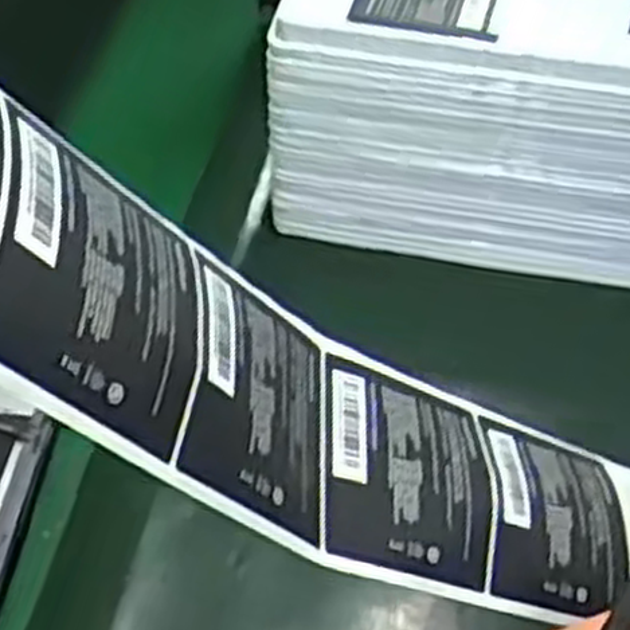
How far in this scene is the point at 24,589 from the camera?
51.5cm

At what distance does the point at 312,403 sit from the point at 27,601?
0.215 metres

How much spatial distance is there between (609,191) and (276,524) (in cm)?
39.5

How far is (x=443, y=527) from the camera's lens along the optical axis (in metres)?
0.399

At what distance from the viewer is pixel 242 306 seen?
0.358 meters

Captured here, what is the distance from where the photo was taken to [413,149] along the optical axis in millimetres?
655

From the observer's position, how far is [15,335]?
0.844 feet

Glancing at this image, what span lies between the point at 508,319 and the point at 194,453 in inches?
17.10

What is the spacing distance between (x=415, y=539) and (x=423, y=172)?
32.9cm

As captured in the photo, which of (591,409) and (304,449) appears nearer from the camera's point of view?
(304,449)

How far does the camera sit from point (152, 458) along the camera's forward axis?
0.974ft

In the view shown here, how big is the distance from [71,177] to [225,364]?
0.249 feet

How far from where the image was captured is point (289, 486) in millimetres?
350

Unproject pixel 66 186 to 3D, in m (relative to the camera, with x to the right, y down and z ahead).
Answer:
(-0.067, -0.035, 0.288)

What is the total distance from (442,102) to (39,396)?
1.373ft

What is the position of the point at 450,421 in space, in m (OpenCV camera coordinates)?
(0.055, 0.043, 0.430)

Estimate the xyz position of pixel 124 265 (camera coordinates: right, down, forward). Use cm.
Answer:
(-5.3, -1.4, 29.8)

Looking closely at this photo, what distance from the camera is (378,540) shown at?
37.9 cm

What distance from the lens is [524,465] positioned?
17.60 inches
